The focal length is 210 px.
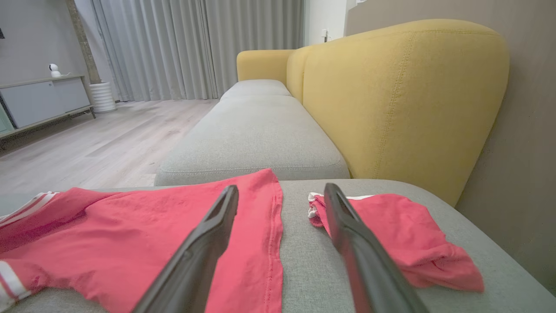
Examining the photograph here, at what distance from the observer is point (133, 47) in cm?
312.7

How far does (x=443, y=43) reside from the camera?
42.3cm

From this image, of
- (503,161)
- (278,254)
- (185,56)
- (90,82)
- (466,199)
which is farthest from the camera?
(185,56)

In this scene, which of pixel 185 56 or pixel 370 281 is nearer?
pixel 370 281

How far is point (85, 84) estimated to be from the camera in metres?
2.38

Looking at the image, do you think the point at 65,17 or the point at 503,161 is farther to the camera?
the point at 65,17

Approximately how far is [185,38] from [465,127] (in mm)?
3702

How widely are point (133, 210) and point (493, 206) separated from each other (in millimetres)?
797

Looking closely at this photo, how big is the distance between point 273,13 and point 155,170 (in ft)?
9.64

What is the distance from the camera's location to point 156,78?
3356 mm

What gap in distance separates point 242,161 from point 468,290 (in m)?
0.49

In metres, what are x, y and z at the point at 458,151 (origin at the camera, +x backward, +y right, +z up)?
(-0.523, 0.451, 0.057)

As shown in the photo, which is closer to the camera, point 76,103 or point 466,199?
point 466,199

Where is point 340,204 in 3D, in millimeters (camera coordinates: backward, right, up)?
(-94, 27, -14)

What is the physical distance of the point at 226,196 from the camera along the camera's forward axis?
9.7 centimetres

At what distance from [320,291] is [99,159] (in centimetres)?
179.2

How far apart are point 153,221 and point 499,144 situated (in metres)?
0.76

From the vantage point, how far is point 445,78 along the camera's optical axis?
44.2cm

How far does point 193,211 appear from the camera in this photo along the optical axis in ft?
1.06

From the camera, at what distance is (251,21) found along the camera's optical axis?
3.05 meters

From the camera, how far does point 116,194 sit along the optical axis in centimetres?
32.3

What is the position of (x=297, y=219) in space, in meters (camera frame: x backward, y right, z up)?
(-0.314, 0.029, -0.067)

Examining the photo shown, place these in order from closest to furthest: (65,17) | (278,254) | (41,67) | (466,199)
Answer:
1. (278,254)
2. (466,199)
3. (41,67)
4. (65,17)
